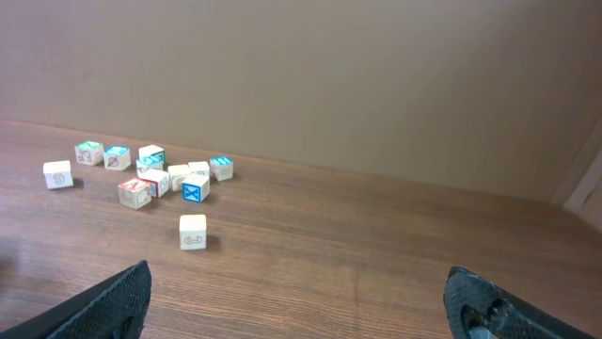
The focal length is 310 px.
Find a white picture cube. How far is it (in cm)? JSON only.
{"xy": [57, 169], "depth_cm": 43.5}
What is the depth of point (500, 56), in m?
0.54
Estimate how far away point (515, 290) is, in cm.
38.4
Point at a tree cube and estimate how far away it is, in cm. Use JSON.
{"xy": [134, 188], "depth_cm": 42.0}
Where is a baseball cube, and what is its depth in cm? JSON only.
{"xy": [118, 159], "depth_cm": 50.5}
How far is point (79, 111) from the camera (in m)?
0.63
